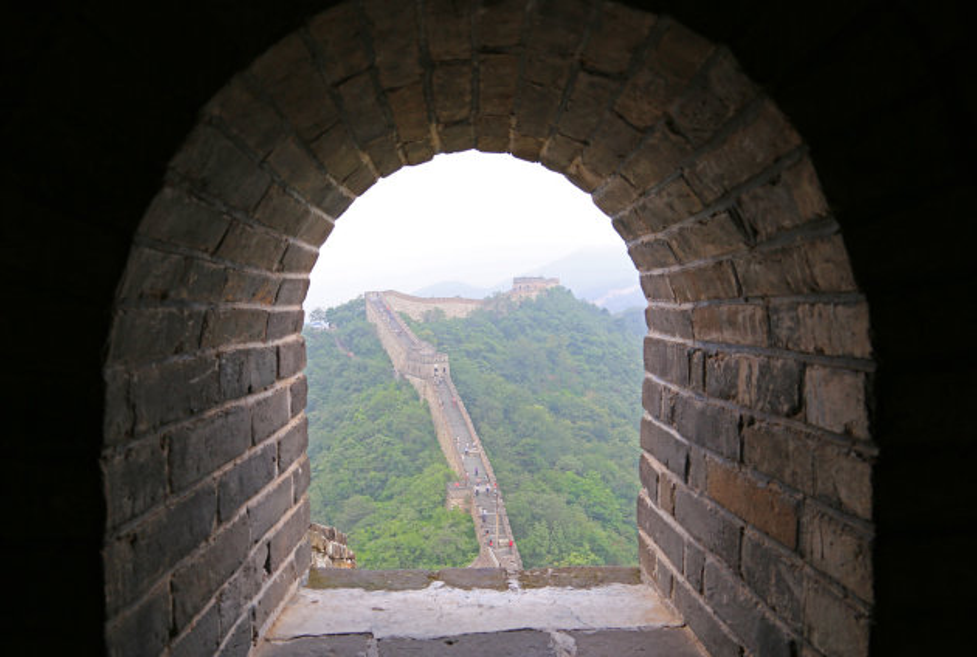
Compute the depth of the weathered brick @ (797, 270) in camera coordinates. [inches] -> 46.4
